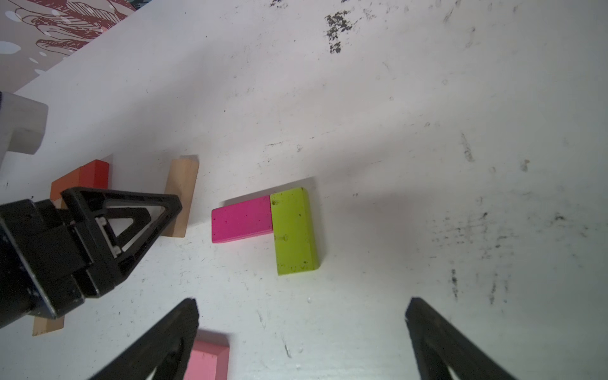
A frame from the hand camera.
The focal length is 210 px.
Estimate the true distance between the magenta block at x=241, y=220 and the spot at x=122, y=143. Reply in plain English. The estimated distance from the spot at x=122, y=143 to the magenta block at x=241, y=220 is 23.4 centimetres.
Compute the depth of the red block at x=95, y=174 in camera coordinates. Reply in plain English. The red block at x=95, y=174 is at a depth of 26.8 centimetres.
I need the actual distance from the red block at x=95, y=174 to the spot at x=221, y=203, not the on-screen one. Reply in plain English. The distance from the red block at x=95, y=174 to the spot at x=221, y=203 is 19.1 centimetres.
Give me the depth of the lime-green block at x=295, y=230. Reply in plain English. From the lens, the lime-green block at x=295, y=230 is about 16.6 centimetres away.
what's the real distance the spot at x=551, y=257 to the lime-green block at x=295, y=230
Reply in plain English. The 3D distance between the spot at x=551, y=257 and the lime-green block at x=295, y=230 comes to 15.9 centimetres.
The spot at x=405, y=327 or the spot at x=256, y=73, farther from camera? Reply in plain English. Of the pair the spot at x=405, y=327 and the spot at x=256, y=73, the one farther out is the spot at x=256, y=73.
